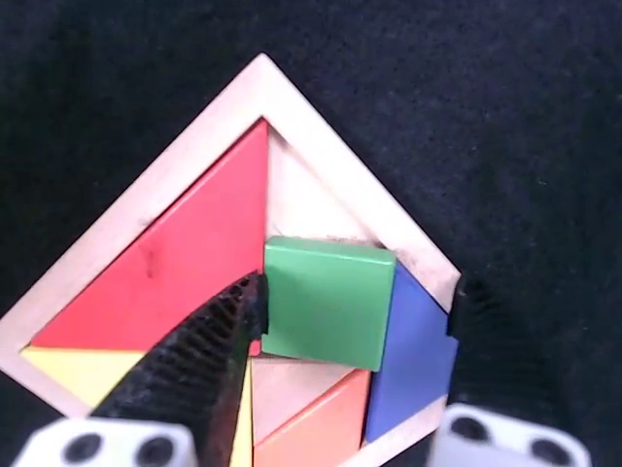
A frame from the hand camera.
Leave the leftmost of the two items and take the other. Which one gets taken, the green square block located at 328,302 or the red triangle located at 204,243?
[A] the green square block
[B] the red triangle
[A] the green square block

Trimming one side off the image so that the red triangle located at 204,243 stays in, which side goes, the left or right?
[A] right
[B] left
[A] right

